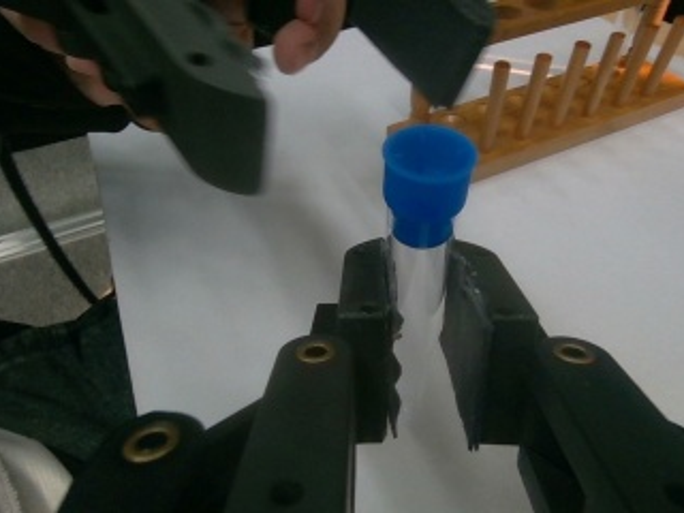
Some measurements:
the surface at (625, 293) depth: 238 millimetres
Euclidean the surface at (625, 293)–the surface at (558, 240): 47 millimetres
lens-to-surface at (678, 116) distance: 341 millimetres
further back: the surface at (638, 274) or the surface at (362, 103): the surface at (362, 103)
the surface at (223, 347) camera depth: 235 millimetres
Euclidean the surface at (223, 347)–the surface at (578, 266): 196 millimetres
